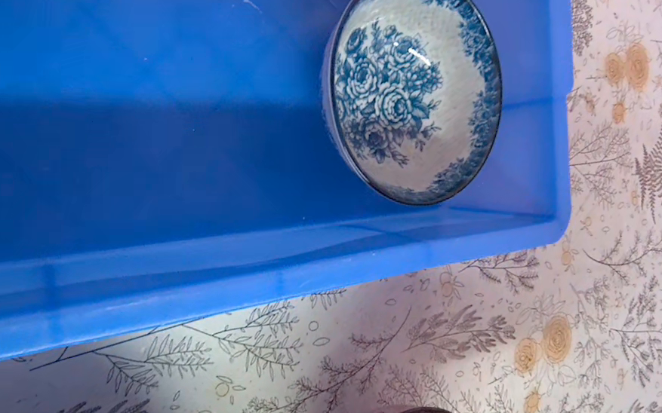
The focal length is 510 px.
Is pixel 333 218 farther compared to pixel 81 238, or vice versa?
pixel 333 218

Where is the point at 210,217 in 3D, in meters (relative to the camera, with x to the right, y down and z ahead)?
(-0.064, 0.005, 0.276)

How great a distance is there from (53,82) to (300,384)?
0.204 m

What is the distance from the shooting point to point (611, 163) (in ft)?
1.530

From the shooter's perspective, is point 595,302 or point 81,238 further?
point 595,302

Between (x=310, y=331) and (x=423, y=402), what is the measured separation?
107mm

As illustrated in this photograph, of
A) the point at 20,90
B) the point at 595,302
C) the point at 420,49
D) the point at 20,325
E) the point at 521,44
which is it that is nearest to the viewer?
the point at 20,325

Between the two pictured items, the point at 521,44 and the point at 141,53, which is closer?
the point at 141,53

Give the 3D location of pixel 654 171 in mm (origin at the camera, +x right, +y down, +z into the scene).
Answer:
(334, -34, 504)

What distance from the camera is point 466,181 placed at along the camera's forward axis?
289 millimetres

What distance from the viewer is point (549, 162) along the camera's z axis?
0.280 meters

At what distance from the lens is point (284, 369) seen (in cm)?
30.8

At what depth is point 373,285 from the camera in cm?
33.8

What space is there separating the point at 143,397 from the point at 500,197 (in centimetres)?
22.8

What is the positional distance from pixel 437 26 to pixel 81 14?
0.627ft

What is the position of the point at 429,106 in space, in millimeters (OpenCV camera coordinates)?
(64, -60, 322)

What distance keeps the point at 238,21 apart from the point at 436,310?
0.742ft

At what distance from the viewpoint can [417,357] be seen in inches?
14.08

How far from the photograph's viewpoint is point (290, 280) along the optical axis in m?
0.199

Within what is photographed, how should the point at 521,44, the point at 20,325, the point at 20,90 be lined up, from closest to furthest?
the point at 20,325
the point at 20,90
the point at 521,44

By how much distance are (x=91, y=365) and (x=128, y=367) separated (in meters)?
0.017

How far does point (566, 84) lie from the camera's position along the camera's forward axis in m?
0.280

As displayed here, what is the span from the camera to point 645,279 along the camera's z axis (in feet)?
1.641
